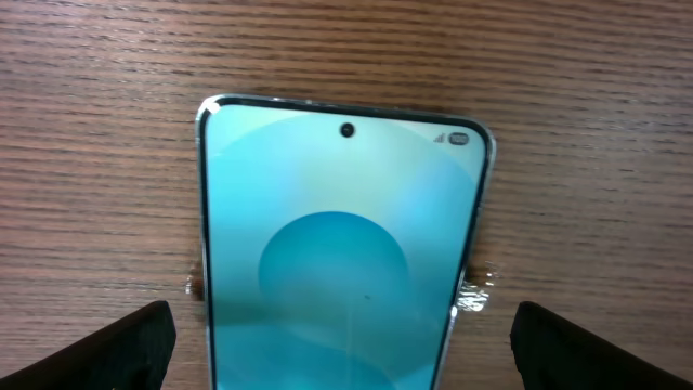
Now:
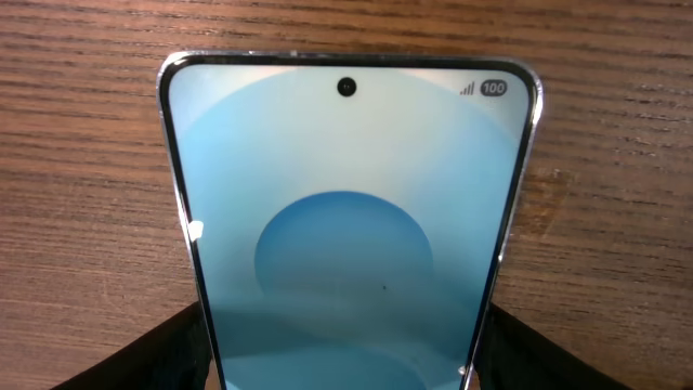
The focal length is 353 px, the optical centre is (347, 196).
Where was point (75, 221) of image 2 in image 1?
[87, 318]
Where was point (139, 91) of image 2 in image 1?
[155, 214]
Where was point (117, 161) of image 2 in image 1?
[132, 268]
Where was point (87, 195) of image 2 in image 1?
[101, 296]
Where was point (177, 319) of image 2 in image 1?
on the gripper
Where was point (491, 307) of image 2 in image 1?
on the gripper
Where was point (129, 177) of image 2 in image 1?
[142, 279]
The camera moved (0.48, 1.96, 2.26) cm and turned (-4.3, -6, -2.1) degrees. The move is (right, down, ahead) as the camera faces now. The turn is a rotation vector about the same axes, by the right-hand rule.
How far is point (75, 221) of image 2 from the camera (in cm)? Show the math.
Same point in image 1: (87, 318)
Lens distortion: small
With the camera's turn undone = (87, 318) rotated by (4.3, 6, 2.1) degrees = (141, 274)
Disparity in x = 141 - 75 = 66 px
Pixels from centre = 141 - 347 = -206 px
Depth = (focal length * move right - pixels from centre * move ahead) / disparity = (353 * 0.48 - (-206) * 2.26) / 66 = (169.44 - (-465.56)) / 66 = 635 / 66 = 9.6 cm
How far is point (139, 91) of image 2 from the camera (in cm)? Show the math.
Same point in image 1: (155, 214)
Lens distortion: small
With the camera's turn undone = (155, 214) rotated by (4.3, 6, 2.1) degrees = (201, 181)
Disparity in y = 181 - 91 = 90 px
Pixels from centre = 181 - 196 = -15 px
Depth = (focal length * move down - pixels from centre * move ahead) / disparity = (353 * 1.96 - (-15) * 2.26) / 90 = (691.88 - (-33.9)) / 90 = 725.78 / 90 = 8.1 cm
